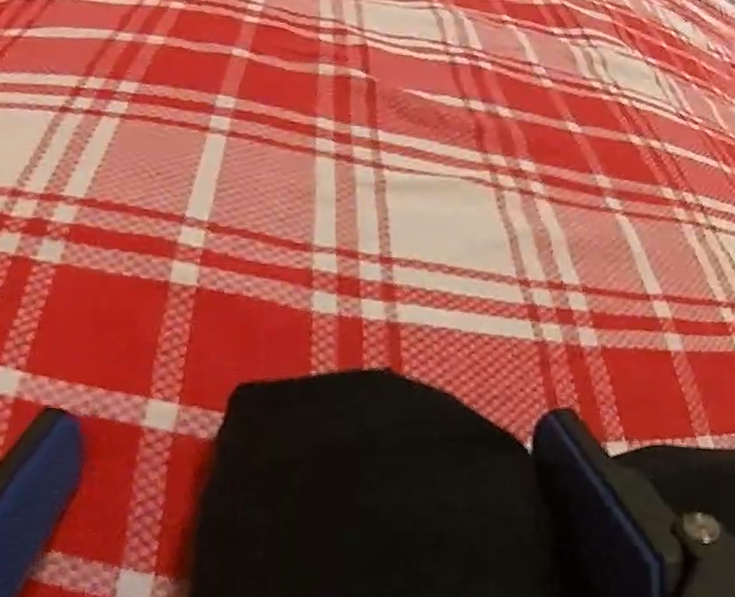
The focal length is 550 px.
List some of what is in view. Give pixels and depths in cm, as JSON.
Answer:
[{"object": "red plaid bed", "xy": [285, 154], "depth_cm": 18.6}, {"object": "black pants", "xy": [374, 578], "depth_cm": 9.8}]

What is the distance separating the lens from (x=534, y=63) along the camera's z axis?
11.37 inches

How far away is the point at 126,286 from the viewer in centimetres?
13.6

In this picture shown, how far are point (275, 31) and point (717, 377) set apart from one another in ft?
0.819

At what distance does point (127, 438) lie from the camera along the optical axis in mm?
113

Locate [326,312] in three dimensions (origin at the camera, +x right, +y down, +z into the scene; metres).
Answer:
(-0.012, 0.004, 0.152)

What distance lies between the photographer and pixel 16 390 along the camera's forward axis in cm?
11.0

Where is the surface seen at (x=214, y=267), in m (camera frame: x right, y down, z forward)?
(-0.043, -0.009, 0.149)

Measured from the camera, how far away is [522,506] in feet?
0.361

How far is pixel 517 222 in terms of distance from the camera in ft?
0.645

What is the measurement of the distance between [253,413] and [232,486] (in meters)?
0.019

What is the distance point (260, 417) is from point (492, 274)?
94 mm

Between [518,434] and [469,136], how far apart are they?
5.22 inches

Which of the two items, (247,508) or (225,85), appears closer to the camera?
(247,508)

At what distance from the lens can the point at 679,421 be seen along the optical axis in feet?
0.521

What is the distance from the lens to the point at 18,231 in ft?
0.443

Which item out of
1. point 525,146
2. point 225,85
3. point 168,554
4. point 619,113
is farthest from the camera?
point 619,113

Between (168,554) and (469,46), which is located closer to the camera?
(168,554)
